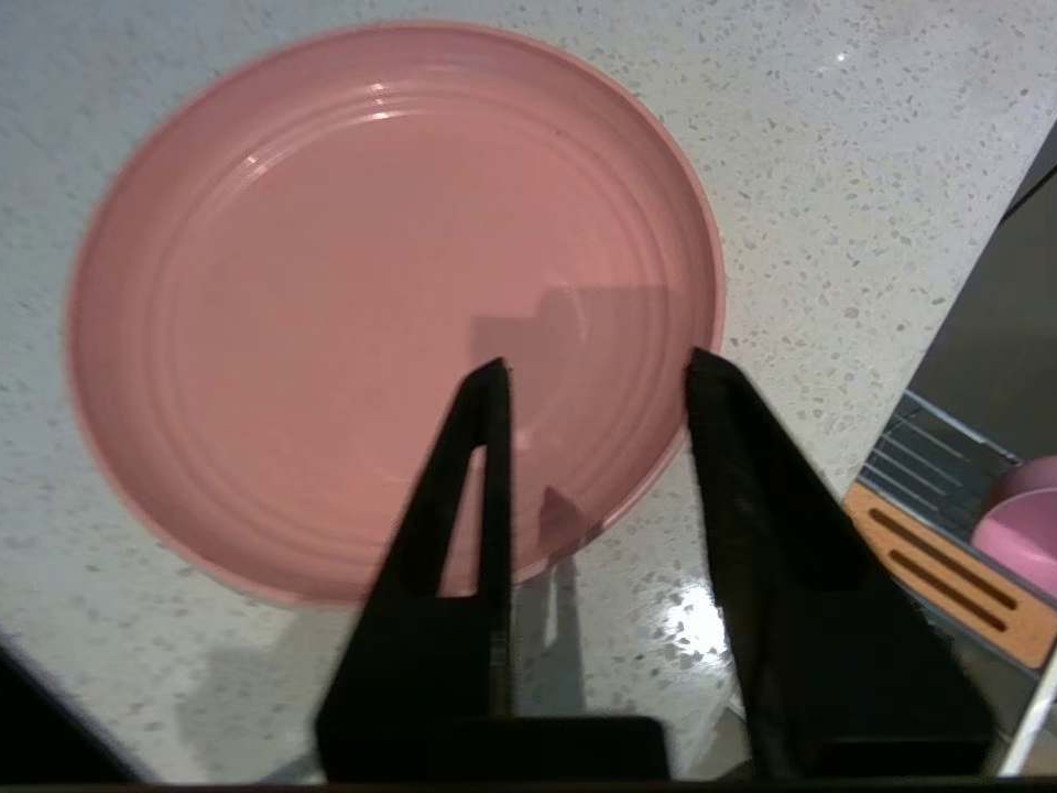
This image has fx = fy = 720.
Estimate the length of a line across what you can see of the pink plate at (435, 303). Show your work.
Real size ≈ 19.7 cm
Edges: (68, 356), (721, 262)
Size in pixels = √((721 − 68)² + (356 − 262)²) = 660 px
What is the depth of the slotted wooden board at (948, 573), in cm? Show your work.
Real size ≈ 4.0 cm
Edges: (931, 601), (964, 549)
Size in pixels = √((964 − 931)² + (601 − 549)²) = 62 px
Distance = focal length × real size / size in pixels = 720 × 4.0 / 62 = 46.5 cm
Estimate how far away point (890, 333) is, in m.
0.232
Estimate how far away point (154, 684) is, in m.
0.200
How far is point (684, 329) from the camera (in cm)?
22.3
